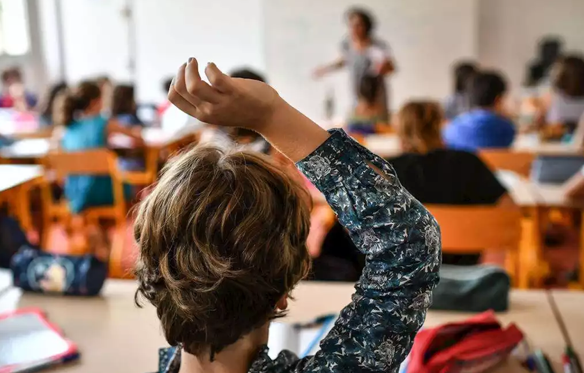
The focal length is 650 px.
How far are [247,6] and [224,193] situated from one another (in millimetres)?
6816

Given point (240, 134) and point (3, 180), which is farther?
point (3, 180)

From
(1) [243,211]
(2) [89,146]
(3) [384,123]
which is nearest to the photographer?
(1) [243,211]

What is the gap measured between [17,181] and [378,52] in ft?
10.9

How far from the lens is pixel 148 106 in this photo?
249 inches

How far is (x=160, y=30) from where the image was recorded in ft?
24.7

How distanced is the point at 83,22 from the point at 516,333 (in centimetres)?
738

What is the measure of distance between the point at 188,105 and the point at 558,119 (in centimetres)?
406

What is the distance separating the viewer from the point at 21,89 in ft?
19.8

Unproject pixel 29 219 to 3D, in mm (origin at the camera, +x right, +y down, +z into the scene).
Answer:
(-1528, 195, 3736)

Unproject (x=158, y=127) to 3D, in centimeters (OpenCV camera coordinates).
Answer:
(-110, -49, 534)

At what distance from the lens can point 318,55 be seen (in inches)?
278

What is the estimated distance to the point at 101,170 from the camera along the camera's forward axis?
3290 millimetres

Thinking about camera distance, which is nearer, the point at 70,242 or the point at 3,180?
the point at 3,180

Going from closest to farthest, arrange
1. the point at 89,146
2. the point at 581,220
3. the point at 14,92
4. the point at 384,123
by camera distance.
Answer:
the point at 581,220
the point at 89,146
the point at 384,123
the point at 14,92

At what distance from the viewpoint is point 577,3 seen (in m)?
6.65

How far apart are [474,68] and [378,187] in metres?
4.75

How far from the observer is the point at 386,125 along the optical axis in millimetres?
4609

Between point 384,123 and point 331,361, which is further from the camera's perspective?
point 384,123

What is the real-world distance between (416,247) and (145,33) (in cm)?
731

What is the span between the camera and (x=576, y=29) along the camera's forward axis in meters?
6.67

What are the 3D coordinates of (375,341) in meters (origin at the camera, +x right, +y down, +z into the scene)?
(0.10, 0.19, 0.79)

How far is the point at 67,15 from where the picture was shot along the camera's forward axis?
7.69 metres
